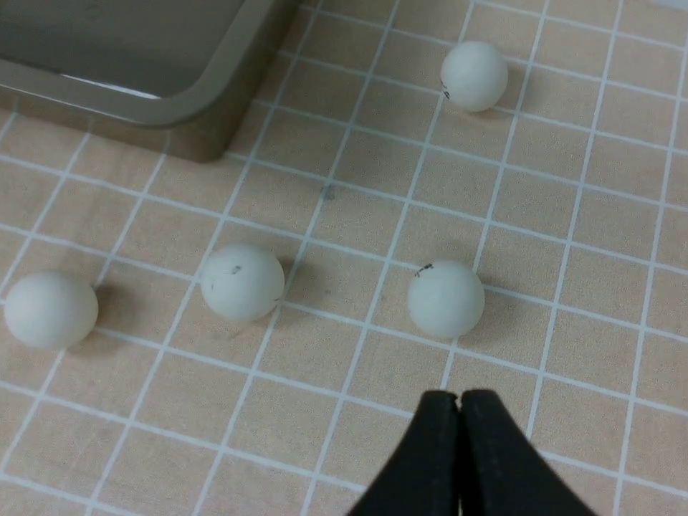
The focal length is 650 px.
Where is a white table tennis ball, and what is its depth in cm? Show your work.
Location: (472, 74)
Edges: (456, 105), (492, 45)
Size in pixels = sqrt((492 - 456)^2 + (105 - 45)^2) = 70 px
Actual size ≈ 3.9 cm
Depth = focal length * actual size / size in pixels = 650 * 3.9 / 70 = 36.2 cm
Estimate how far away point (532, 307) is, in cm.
35.4
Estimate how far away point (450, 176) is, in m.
0.384
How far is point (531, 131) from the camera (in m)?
0.399
